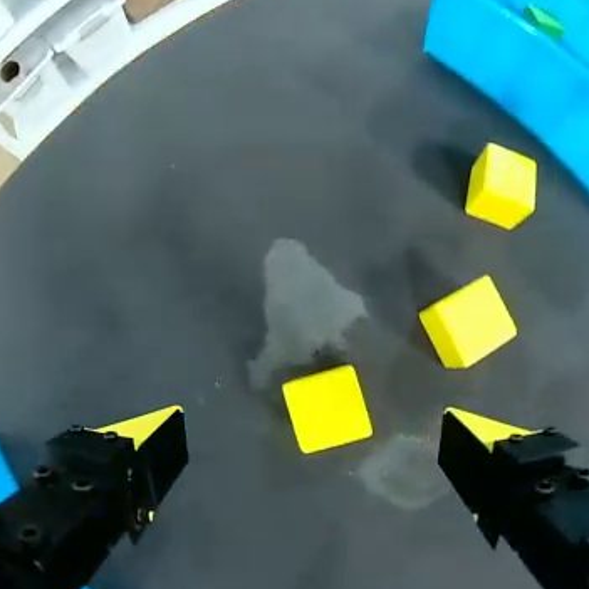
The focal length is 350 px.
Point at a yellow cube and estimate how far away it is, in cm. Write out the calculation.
Pixel: (326, 410)
Endpoints: (292, 420), (363, 399)
Size in the image = sqrt((363 - 292)^2 + (420 - 399)^2) = 74 px
Real size: about 3.0 cm
Depth = focal length * real size / size in the image = 350 * 3.0 / 74 = 14.2 cm
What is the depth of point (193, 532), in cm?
15.2
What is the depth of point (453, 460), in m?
0.101
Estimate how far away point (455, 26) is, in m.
0.167
